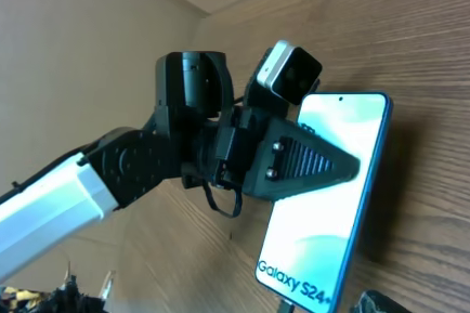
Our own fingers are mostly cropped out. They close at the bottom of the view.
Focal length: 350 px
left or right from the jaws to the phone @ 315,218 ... right
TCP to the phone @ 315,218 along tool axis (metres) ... 0.144
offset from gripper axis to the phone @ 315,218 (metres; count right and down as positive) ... (0.060, 0.059)
